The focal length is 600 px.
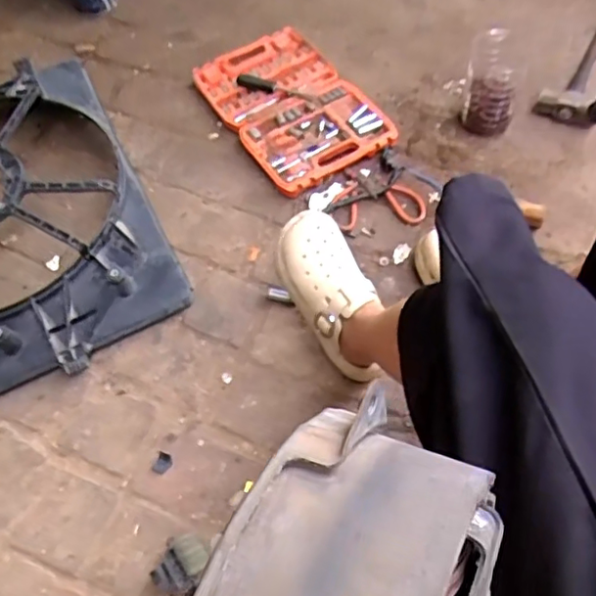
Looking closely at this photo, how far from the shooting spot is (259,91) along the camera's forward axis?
45.71 inches

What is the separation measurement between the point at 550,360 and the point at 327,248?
46.5cm

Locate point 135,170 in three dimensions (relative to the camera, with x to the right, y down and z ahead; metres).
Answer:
(-0.294, -0.230, 1.093)

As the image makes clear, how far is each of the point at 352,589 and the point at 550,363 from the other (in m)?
0.32

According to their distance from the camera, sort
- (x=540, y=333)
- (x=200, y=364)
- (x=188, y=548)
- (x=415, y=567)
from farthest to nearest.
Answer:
(x=200, y=364) > (x=188, y=548) > (x=540, y=333) > (x=415, y=567)

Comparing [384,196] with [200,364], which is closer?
[200,364]

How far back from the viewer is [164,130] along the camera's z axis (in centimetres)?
114.4

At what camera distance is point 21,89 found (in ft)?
3.79

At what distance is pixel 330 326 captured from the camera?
0.83 metres

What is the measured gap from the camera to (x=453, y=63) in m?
1.25

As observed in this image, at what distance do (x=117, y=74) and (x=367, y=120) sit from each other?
21.60 inches

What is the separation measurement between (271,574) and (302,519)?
1.3 cm

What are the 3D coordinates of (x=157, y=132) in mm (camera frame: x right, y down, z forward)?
(-267, -313, 1142)

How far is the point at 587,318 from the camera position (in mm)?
420

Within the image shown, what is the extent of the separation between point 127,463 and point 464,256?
0.60 meters

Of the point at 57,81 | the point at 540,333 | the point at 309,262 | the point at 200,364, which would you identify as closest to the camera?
the point at 540,333

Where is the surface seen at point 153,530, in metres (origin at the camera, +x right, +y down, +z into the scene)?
(-0.189, 0.304, 0.793)

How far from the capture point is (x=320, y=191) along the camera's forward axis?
1025 mm

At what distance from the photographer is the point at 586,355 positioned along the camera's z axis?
16.01 inches

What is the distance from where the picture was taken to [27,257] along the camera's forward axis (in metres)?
1.02

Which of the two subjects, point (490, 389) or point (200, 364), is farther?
point (200, 364)

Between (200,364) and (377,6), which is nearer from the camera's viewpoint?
(200,364)

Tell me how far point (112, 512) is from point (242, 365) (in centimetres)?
26.6
